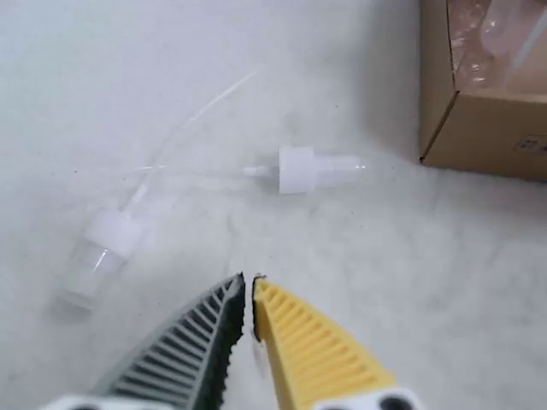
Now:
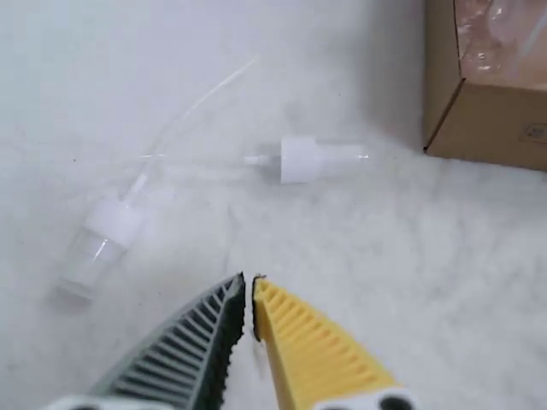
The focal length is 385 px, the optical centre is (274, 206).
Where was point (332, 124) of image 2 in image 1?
[330, 135]
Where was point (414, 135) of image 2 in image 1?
[411, 146]
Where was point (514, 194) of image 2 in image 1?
[511, 204]
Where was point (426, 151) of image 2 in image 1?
[422, 161]
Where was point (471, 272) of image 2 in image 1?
[468, 282]
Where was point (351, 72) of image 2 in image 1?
[349, 84]
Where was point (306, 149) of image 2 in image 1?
[304, 160]
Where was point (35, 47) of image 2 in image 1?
[38, 60]
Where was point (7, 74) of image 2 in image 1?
[10, 86]
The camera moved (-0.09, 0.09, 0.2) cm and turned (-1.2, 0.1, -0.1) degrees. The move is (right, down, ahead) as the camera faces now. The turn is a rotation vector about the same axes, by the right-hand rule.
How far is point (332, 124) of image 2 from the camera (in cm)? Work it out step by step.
In image 1: (330, 135)
Lens distortion: small
Corrected for the turn = (330, 135) rotated by (1.2, -0.1, 0.1) degrees = (330, 127)
Shift in y = 127 - 124 = 3 px, too small to triangulate
Depth ≈ 21.6 cm
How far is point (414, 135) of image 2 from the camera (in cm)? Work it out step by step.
In image 1: (411, 146)
Lens distortion: small
Corrected for the turn = (411, 146) rotated by (1.2, -0.1, 0.1) degrees = (411, 138)
Shift in x = 411 - 414 = -3 px, too small to triangulate
Depth ≈ 21.1 cm
